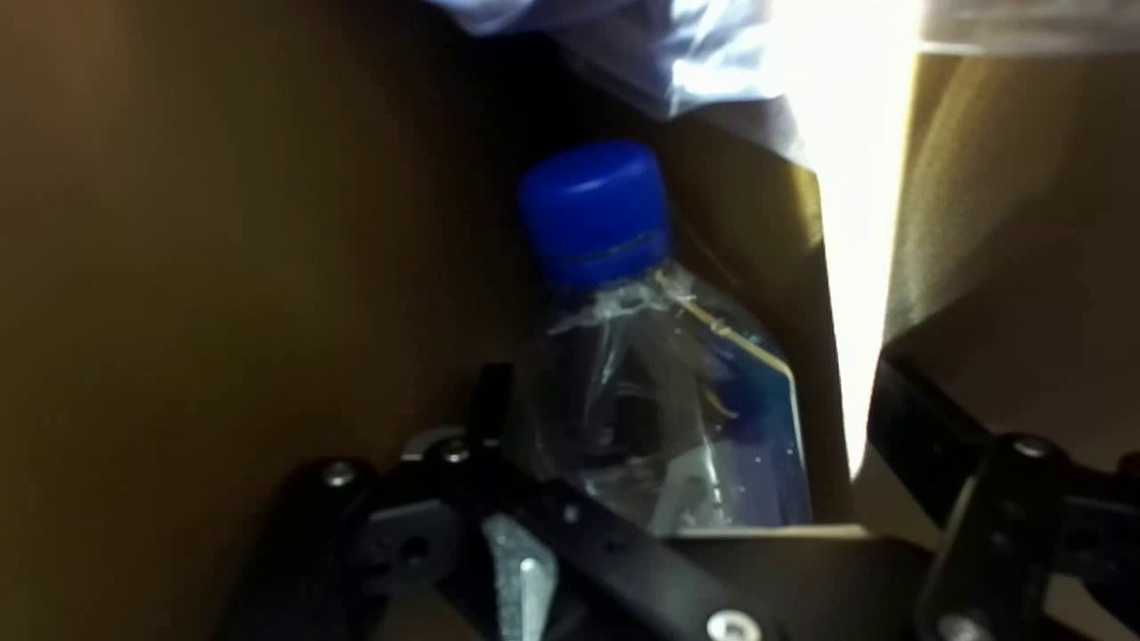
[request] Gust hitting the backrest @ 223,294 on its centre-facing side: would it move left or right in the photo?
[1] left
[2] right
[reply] [1] left
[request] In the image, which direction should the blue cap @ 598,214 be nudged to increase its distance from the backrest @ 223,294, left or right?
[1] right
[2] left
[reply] [1] right
